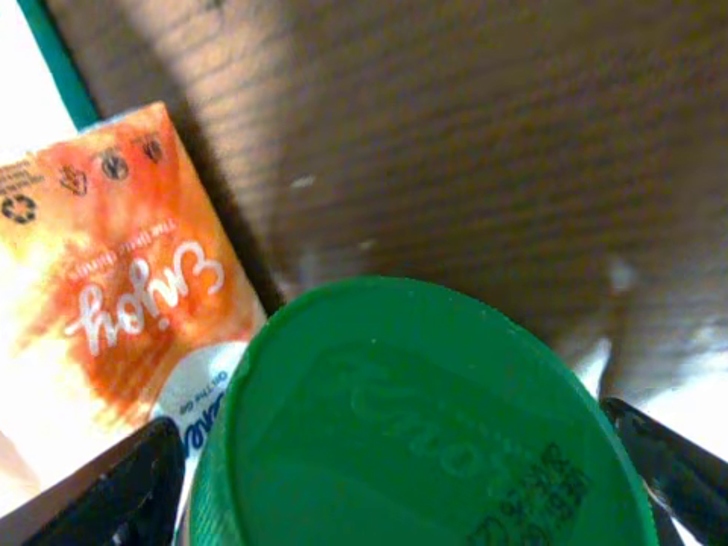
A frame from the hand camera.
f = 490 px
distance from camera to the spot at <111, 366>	8.9 centimeters
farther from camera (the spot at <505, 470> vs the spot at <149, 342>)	the spot at <149, 342>
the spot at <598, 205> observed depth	7.5 centimeters
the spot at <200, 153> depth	10.5 centimeters
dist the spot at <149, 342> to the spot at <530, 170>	7.5 centimeters
